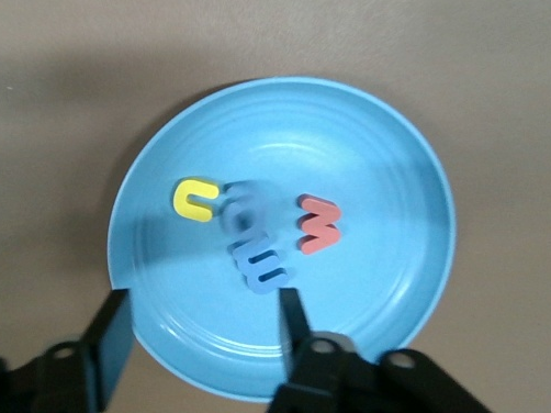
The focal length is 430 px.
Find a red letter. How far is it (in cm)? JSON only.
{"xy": [321, 224], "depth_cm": 25.3}
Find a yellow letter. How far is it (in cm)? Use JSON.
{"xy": [194, 199], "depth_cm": 24.8}
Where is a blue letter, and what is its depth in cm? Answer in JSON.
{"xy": [262, 265], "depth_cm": 25.6}
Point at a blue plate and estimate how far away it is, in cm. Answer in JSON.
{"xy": [373, 171], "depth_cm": 25.1}
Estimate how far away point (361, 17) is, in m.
0.238
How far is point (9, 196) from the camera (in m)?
0.246
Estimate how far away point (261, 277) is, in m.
0.262
